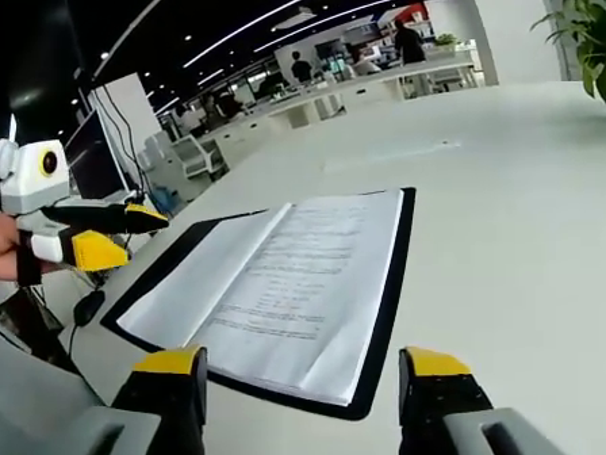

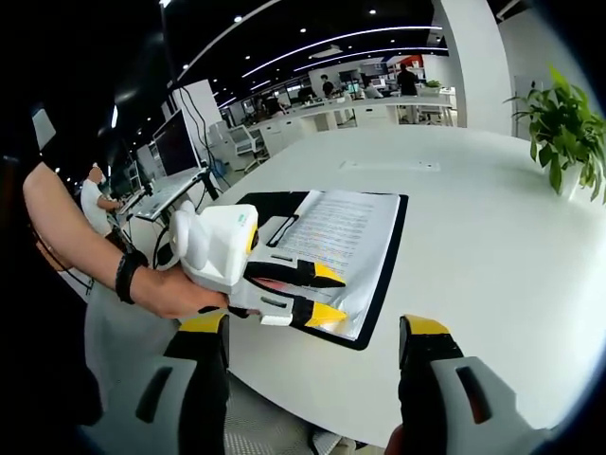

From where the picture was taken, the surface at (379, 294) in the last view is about 23 centimeters away.
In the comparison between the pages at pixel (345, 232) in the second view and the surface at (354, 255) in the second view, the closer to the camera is the surface at (354, 255) in the second view.
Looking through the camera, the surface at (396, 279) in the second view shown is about 24 centimeters away.
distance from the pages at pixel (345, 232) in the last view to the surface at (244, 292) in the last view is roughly 20 centimeters
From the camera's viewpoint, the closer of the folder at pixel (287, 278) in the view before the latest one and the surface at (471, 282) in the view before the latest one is the surface at (471, 282) in the view before the latest one.
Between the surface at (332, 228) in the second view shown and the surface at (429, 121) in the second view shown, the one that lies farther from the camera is the surface at (429, 121) in the second view shown.
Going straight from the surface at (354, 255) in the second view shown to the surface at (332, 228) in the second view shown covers 8 centimeters.
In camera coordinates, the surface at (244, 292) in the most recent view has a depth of 19 centimeters.
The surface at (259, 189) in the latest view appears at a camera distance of 63 centimeters.
